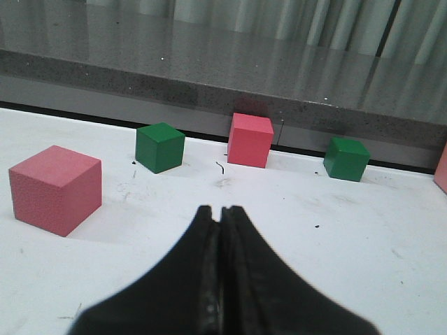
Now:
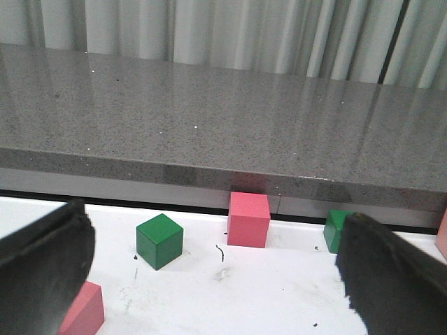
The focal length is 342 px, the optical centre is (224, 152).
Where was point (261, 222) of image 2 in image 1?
[263, 139]
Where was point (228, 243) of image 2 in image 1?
[228, 161]
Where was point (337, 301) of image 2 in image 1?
[338, 211]
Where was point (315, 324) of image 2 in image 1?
[317, 226]
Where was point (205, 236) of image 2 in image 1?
[205, 154]
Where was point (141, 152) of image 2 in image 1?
[143, 68]
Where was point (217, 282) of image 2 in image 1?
[218, 188]
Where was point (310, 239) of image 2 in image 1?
[310, 166]
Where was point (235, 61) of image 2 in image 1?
[235, 26]
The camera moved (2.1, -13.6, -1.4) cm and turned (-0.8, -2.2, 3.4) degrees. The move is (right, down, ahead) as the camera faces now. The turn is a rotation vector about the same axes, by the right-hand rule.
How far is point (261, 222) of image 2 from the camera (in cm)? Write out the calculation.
Same point in image 1: (263, 139)
Lens distortion: small
Without the rotation = (263, 139) rotated by (0.8, 2.2, -3.4) degrees = (275, 131)
Shift in y = 131 − 222 = -91 px
Pixels from centre = 131 − 152 = -21 px
Depth = (focal length × move down − pixels from centre × move ahead) ÷ shift = (342 × (-13.6) − (-21) × (-1.4)) ÷ (-91) = (-4651.2 − 29.4) ÷ (-91) = -4680.6 ÷ (-91) = 51.4 cm
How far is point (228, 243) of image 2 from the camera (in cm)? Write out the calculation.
Same point in image 1: (228, 161)
Lens distortion: small
Without the rotation = (228, 161) rotated by (0.8, 2.2, -3.4) degrees = (242, 156)
Shift in y = 156 − 243 = -87 px
Pixels from centre = 156 − 152 = 4 px
Depth = (focal length × move down − pixels from centre × move ahead) ÷ shift = (342 × (-13.6) − 4 × (-1.4)) ÷ (-87) = (-4651.2 − (-5.6)) ÷ (-87) = -4645.6 ÷ (-87) = 53.4 cm
